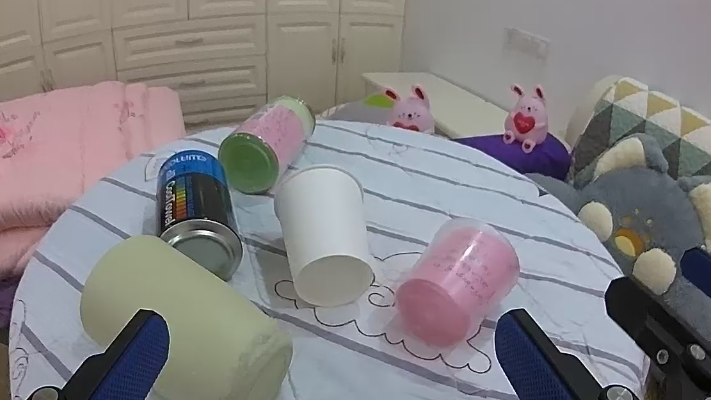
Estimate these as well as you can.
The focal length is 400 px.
Which side edge of the frame is the grey plush bear closest to: right or left?
Answer:
right
Reading the image from its left edge, does the white paper cup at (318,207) come later than the grey plush bear?
Answer:
no
If this scene were split into depth-ordered layers for compositing, would the layer for the grey plush bear sit above the layer for the white paper cup?
Answer:
no
